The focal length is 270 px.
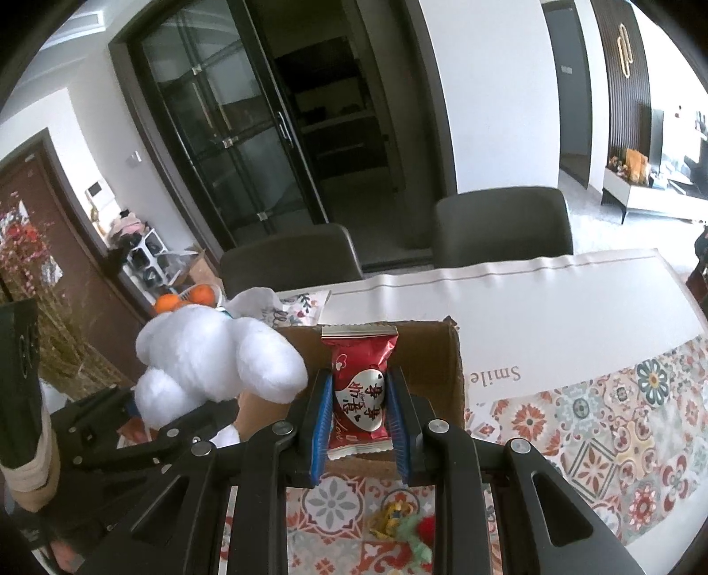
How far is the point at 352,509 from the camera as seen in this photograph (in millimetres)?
286

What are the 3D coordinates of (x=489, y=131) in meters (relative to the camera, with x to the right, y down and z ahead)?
(0.600, -0.795, 0.958)

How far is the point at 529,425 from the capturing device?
296 millimetres

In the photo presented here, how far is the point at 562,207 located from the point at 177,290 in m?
1.995

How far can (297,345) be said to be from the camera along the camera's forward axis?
0.344 meters

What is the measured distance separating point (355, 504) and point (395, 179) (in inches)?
60.61

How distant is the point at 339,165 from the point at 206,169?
6.453ft

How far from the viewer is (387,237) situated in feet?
6.298

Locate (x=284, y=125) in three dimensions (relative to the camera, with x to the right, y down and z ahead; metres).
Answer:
(-0.365, -0.882, 1.101)

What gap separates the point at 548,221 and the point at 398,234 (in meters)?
1.445

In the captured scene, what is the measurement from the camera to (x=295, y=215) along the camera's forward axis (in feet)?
5.004

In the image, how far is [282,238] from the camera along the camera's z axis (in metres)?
0.594

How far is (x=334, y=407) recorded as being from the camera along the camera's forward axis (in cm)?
11.1

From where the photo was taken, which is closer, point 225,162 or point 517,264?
point 517,264

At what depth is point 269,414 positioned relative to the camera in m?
0.318

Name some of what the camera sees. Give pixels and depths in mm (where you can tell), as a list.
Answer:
- red snack packet [361,389]: 110 mm
- box [438,367]: 331 mm
- patterned cloth [620,425]

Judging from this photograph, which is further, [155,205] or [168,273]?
[168,273]

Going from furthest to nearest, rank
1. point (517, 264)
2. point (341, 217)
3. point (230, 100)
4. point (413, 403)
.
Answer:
point (341, 217)
point (230, 100)
point (517, 264)
point (413, 403)
